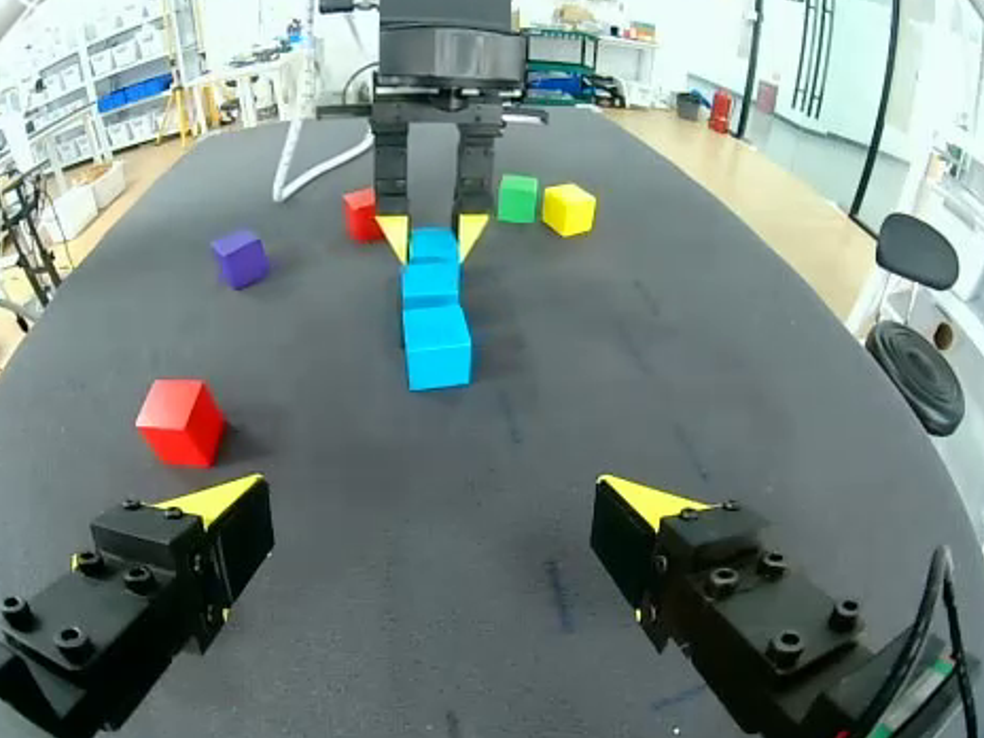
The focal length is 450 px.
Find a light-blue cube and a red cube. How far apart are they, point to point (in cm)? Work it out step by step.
Light-blue cube: pixel (437, 336), depth ~ 21.3 cm
Red cube: pixel (177, 420), depth ~ 16.8 cm
Gap across the image ~ 12.0 cm
Depth gap = 21.3 - 16.8 = 4.5 cm
Distance = sqrt(gap across the image**2 + depth gap**2) = sqrt(12.0**2 + 4.5**2) = 12.8 cm
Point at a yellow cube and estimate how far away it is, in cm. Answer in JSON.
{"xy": [569, 208], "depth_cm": 32.9}
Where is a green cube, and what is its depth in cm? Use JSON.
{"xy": [516, 202], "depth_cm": 35.0}
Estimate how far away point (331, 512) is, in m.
0.172
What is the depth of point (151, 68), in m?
3.085
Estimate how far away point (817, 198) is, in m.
2.418
